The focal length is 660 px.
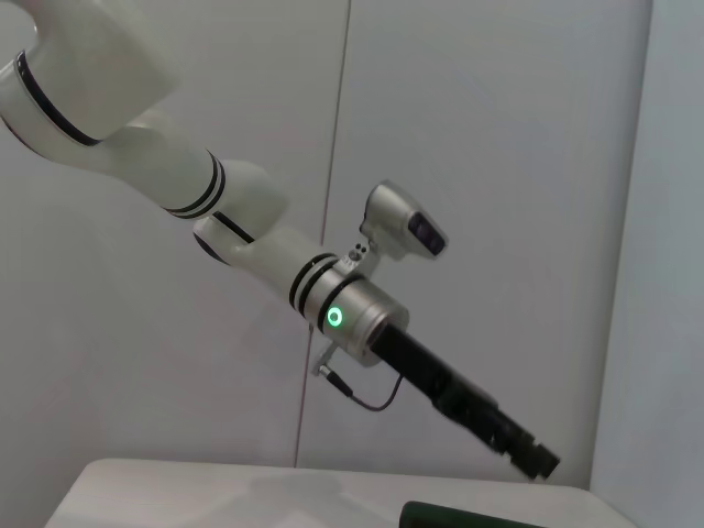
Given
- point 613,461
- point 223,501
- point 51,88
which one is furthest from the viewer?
point 613,461

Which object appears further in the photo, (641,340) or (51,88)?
(641,340)

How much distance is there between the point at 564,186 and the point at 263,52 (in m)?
0.383

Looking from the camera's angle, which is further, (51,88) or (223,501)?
(223,501)

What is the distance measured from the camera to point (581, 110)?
791 mm

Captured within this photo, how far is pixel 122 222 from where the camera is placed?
69.0 cm

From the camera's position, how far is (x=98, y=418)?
0.711 m

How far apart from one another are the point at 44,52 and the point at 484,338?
0.577m

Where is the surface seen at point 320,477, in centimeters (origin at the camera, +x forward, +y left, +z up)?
(74.1, 4.3, -23.5)

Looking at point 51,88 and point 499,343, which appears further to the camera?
point 499,343

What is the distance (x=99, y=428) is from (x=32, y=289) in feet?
0.530

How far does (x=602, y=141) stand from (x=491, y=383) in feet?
1.048

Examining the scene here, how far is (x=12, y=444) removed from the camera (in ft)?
2.279

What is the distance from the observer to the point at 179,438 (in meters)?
0.733

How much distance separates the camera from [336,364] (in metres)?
0.770

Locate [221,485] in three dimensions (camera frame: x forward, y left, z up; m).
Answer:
(0.683, 0.140, -0.224)

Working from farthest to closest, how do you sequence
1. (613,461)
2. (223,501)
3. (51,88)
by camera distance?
(613,461)
(223,501)
(51,88)

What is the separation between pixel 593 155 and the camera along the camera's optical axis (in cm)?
80.3

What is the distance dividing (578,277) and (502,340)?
0.400 ft

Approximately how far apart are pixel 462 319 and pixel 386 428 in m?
0.157

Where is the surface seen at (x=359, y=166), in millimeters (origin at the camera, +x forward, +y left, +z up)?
(750, 0, 112)

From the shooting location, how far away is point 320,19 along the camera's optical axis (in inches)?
28.22

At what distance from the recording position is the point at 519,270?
80.4cm
